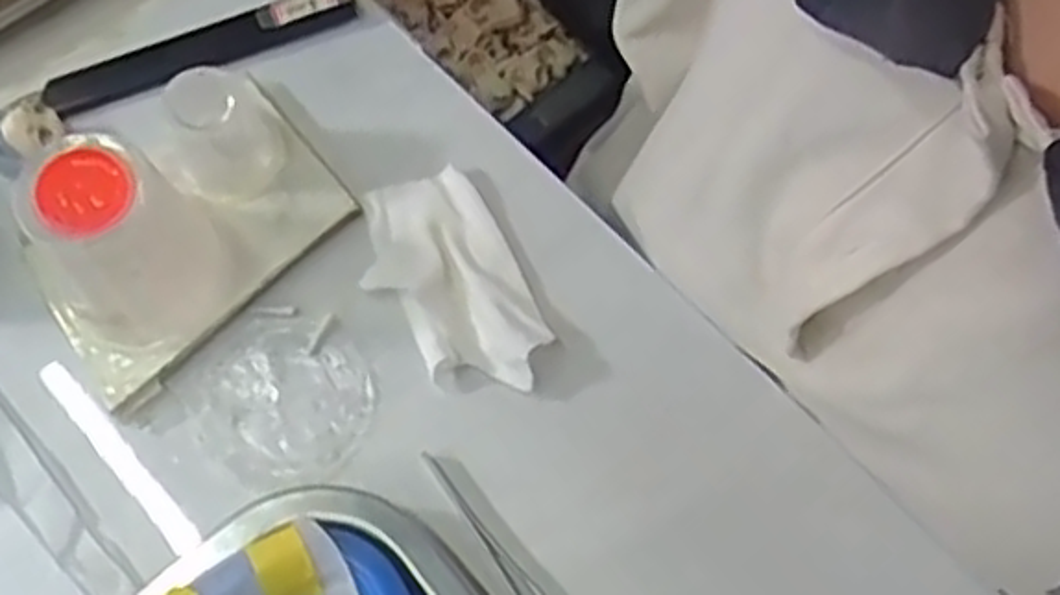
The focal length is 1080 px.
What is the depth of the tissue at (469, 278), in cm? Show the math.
Edge pixels: (413, 180), (521, 391)
Actual size: about 8.1 cm
Apparent size = sqrt((521 - 413)^2 + (391 - 180)^2) = 237 px
Depth = focal length * actual size / apparent size = 1080 * 8.1 / 237 = 36.9 cm
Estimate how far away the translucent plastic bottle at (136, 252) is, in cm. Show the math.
Edge pixels: (26, 158), (199, 331)
Actual size: about 7.7 cm
Apparent size = sqrt((199 - 26)^2 + (331 - 158)^2) = 245 px
Depth = focal length * actual size / apparent size = 1080 * 7.7 / 245 = 33.9 cm
